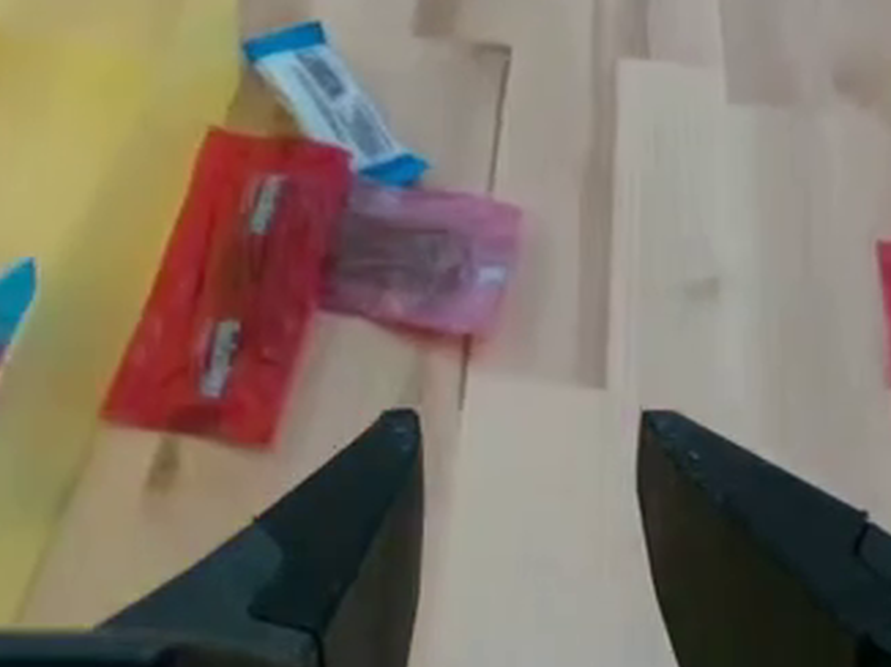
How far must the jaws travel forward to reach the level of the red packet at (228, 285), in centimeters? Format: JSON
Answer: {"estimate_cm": 16.7}
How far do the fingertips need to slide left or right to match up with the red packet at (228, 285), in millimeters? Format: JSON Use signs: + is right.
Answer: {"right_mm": -82}
